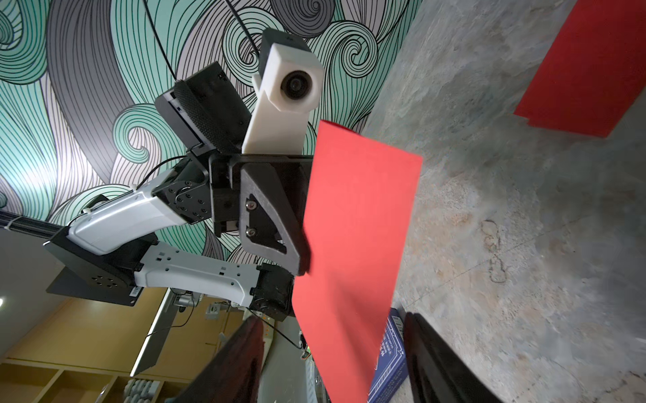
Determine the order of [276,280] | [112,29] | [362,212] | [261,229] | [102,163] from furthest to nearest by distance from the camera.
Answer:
[102,163], [112,29], [276,280], [261,229], [362,212]

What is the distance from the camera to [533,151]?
19.8cm

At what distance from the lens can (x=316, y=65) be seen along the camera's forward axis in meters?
0.158

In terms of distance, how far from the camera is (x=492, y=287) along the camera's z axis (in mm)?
194

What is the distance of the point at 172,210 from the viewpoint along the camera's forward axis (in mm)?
279

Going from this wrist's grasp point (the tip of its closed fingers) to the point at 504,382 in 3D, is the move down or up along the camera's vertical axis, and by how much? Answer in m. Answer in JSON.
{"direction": "down", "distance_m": 0.076}

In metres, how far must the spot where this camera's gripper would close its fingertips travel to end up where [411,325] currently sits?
0.033

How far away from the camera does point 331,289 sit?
117 millimetres

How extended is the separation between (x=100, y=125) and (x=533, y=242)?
34.73 inches

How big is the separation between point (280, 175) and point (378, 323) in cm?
12.4

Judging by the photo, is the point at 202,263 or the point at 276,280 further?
the point at 276,280

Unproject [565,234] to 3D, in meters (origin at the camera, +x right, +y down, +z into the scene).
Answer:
(0.168, 0.024, 0.161)

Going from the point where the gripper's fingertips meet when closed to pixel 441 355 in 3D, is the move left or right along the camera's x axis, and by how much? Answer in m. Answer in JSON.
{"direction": "right", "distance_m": 0.035}

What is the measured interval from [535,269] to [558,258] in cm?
1.6

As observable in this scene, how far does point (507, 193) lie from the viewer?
0.685ft

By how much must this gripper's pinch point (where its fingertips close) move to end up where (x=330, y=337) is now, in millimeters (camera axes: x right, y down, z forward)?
(0, 19, 28)

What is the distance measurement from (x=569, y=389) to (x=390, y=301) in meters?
0.153

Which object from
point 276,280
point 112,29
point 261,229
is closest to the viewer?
point 261,229

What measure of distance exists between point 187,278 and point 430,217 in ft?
1.369

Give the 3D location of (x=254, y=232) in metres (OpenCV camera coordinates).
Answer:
(-0.056, 0.024, 0.173)

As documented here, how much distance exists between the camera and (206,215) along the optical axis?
277 millimetres

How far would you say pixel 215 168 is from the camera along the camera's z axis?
18.4cm

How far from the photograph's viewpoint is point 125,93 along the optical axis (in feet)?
1.863

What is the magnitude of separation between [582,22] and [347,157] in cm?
22.1

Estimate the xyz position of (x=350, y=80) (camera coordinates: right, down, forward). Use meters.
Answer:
(0.061, -0.314, 0.642)

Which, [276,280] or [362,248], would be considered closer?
[362,248]

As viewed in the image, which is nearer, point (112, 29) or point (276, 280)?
point (276, 280)
